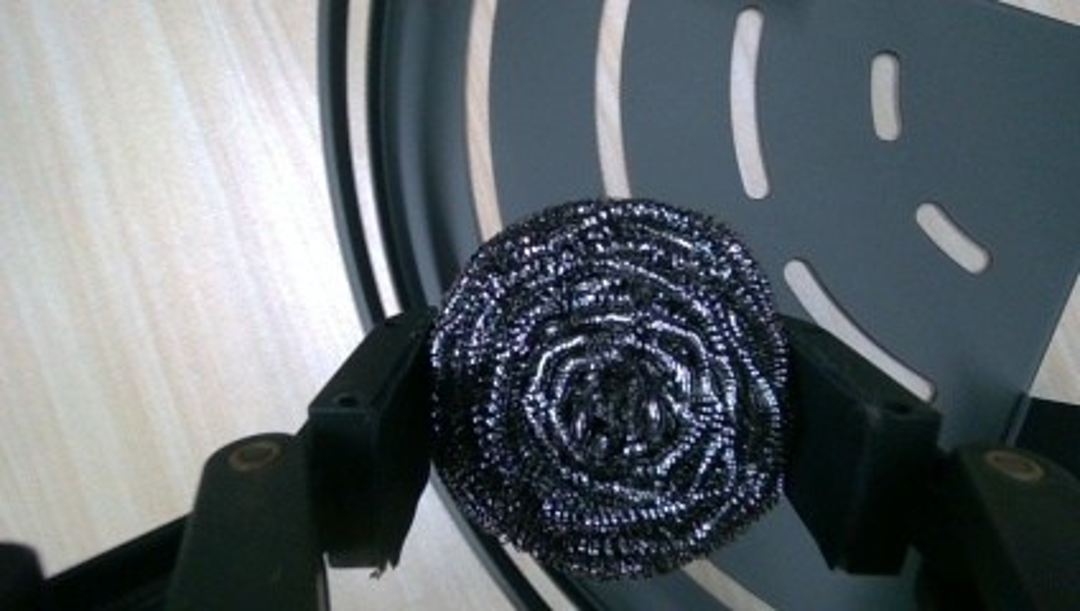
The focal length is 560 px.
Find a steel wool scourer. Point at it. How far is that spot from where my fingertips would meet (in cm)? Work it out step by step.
Where the fingertips would meet: at (582, 337), depth ≈ 11.2 cm
Steel wool scourer: at (610, 406), depth ≈ 6.6 cm
Ahead = object depth - fingertip depth = 6.6 - 11.2 = -4.6 cm
Right of the fingertips ≈ 0.0 cm
Down from the fingertips ≈ 0.5 cm
Total distance = sqrt(ahead^2 + right^2 + down^2) = sqrt((-4.6)^2 + 0.0^2 + 0.5^2) = 4.6 cm
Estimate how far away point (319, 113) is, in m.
0.177
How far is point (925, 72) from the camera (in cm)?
16.0
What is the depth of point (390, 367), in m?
0.073
